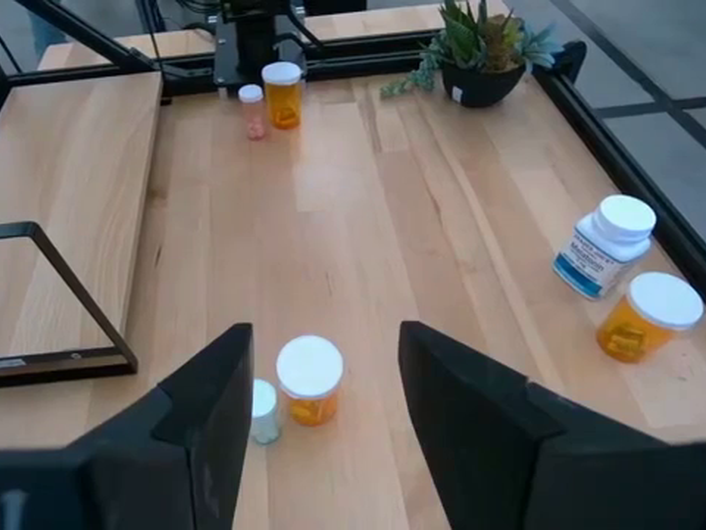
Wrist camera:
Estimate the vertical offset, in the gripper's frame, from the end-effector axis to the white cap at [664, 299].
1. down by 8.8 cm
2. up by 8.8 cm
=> 1
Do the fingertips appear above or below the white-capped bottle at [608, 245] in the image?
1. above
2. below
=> 2
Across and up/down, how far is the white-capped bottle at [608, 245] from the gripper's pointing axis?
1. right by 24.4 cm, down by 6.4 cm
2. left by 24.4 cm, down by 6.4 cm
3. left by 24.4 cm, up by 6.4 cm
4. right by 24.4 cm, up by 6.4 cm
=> 1
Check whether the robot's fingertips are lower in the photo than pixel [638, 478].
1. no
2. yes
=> 1
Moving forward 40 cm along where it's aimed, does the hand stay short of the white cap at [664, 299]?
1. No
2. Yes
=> 1
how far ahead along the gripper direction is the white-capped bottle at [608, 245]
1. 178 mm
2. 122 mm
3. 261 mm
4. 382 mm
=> 3
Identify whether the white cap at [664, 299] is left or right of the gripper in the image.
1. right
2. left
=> 1
